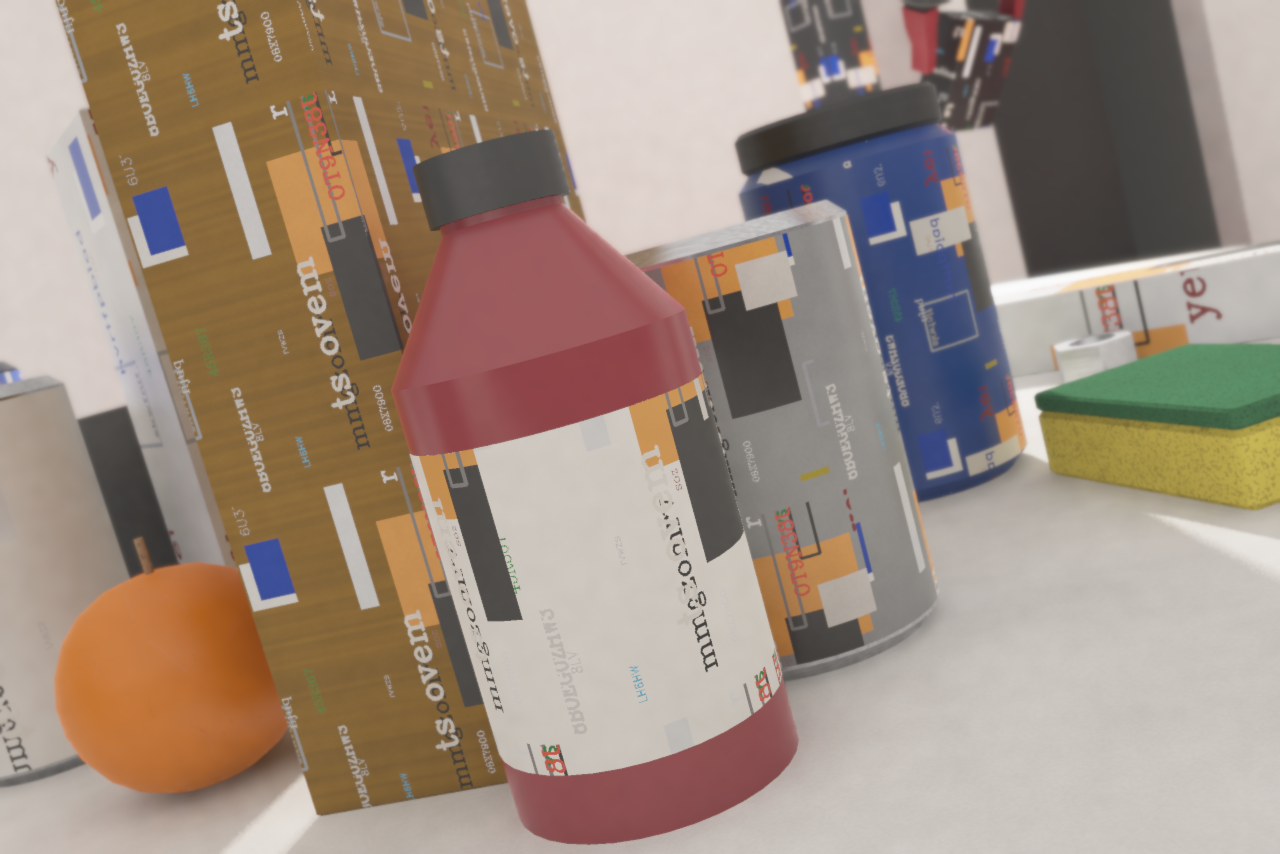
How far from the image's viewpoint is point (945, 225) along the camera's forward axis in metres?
0.434

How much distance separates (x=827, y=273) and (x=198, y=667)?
187 mm

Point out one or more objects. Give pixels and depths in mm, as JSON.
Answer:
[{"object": "sponge", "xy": [1174, 424], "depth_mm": 364}, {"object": "nut", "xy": [1094, 354], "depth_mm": 567}]

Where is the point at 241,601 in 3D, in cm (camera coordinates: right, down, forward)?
(-10.7, 4.7, 34.2)

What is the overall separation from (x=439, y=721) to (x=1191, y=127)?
291.6 cm

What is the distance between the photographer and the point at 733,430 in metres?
0.299

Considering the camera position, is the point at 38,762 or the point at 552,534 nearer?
the point at 552,534

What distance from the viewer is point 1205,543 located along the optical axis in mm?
328

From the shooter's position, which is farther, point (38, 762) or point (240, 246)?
point (38, 762)

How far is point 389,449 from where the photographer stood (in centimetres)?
28.5

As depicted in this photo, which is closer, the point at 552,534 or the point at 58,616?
the point at 552,534

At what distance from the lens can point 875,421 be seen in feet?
1.021

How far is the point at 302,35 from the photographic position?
27.1 centimetres

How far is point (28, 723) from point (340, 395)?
193 mm

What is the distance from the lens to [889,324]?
0.432 m

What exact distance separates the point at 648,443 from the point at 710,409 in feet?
0.082

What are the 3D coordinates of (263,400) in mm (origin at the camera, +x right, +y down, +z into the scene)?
(-85, -6, 289)

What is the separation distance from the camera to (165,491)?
0.451m
